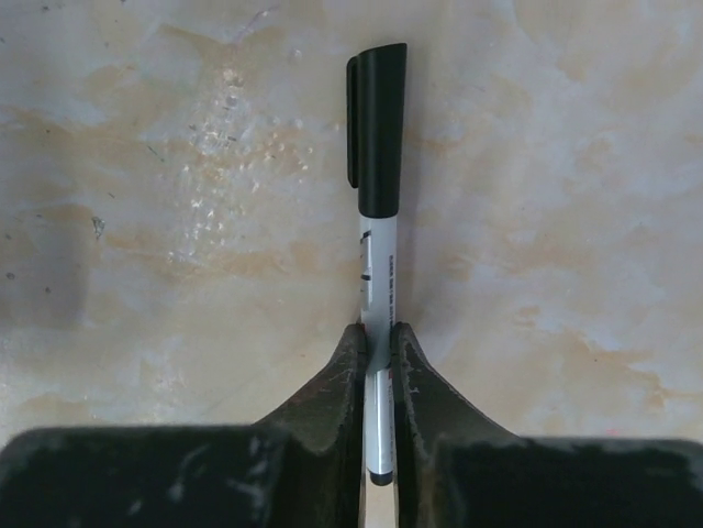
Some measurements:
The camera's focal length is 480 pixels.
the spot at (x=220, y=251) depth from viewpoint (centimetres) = 14.2
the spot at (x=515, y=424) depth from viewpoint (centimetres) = 16.7
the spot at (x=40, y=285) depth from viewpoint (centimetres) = 14.8
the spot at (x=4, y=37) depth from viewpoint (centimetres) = 12.1
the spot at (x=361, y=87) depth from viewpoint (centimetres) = 11.1
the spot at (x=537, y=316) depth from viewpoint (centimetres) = 14.8
